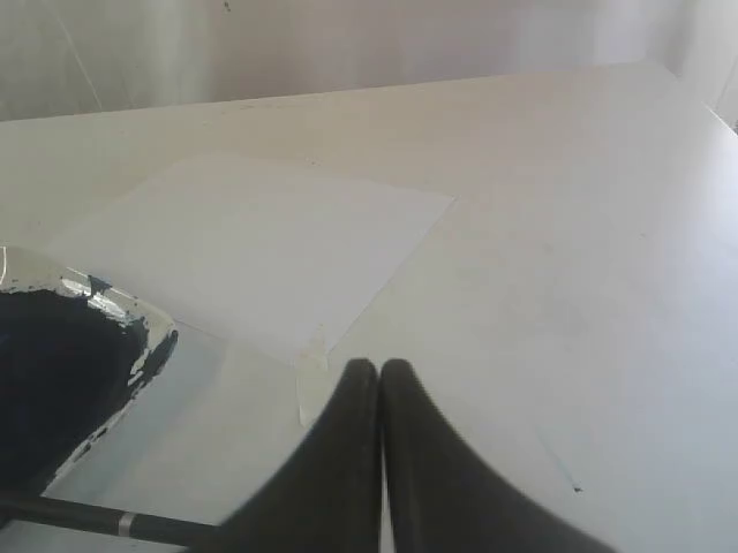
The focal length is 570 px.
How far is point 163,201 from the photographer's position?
1.768 feet

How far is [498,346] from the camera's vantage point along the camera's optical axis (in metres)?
0.34

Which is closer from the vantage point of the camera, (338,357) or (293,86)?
(338,357)

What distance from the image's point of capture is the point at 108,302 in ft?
1.29

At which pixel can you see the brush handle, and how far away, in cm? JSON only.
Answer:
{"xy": [93, 520], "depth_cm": 26.1}

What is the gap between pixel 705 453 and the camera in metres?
0.27

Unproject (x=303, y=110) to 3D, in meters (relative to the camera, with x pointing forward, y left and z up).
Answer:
(0.682, 0.077, 0.171)

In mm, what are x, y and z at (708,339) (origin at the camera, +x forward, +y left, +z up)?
(323, -192, -49)

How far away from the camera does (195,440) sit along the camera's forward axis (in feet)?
1.02

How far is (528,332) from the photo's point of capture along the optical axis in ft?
1.12

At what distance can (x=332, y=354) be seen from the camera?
0.35 meters

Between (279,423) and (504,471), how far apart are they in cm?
12.0

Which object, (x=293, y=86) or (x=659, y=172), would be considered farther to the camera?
(x=293, y=86)

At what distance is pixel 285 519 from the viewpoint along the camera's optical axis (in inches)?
2.61

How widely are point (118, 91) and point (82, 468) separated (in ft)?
2.30

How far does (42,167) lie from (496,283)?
52.9cm

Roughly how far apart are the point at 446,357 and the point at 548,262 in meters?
0.11

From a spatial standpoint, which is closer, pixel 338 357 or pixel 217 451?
pixel 217 451
